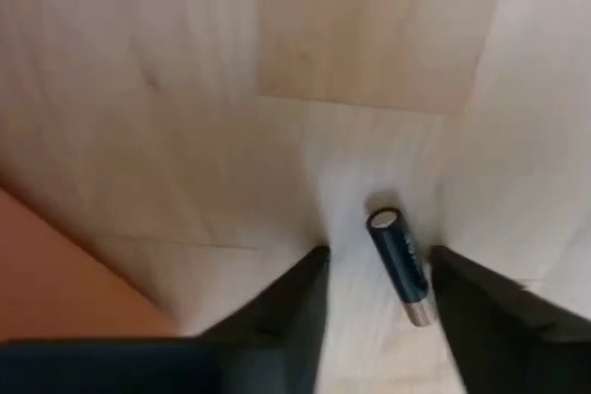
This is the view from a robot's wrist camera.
To be in line with the dark battery at pixel <398, 266>, the fingertips should slide 3 mm right.
